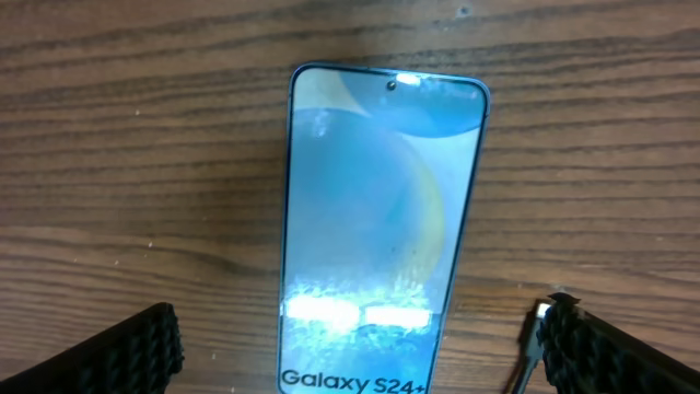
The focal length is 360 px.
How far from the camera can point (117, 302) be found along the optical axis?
0.170m

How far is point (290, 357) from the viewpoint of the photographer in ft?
0.547

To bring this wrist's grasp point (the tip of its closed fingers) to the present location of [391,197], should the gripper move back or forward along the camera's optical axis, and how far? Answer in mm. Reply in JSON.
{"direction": "forward", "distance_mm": 46}

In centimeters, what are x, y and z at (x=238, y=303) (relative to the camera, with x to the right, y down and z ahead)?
(-5.3, 5.0, 16.9)

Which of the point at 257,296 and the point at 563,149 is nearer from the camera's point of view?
the point at 563,149

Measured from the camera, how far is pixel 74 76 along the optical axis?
0.139 metres

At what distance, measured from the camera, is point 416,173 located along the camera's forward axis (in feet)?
0.455

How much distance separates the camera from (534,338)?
90 mm

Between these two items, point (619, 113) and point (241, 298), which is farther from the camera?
point (241, 298)

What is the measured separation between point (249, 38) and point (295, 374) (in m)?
0.150

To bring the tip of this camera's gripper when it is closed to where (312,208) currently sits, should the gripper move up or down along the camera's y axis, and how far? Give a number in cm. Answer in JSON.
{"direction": "up", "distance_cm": 2.9}

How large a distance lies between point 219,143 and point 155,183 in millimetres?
34

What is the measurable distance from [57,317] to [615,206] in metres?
0.265

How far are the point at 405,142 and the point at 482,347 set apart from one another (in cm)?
11.2

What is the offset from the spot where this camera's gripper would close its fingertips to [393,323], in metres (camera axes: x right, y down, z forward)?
(0.020, 0.023, 0.065)

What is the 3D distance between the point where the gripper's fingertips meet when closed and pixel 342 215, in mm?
56

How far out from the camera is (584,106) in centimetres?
14.0

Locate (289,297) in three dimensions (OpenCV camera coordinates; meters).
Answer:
(-0.027, 0.044, 0.156)

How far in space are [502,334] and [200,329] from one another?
14.8 centimetres

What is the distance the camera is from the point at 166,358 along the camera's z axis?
9.1cm

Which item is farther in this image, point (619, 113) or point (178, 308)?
point (178, 308)

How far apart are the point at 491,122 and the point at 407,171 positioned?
4.0cm

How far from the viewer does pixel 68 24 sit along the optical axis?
134 mm

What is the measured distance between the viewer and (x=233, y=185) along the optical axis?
15.2 centimetres

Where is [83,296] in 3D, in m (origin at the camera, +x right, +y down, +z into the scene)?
(-0.128, 0.047, 0.169)
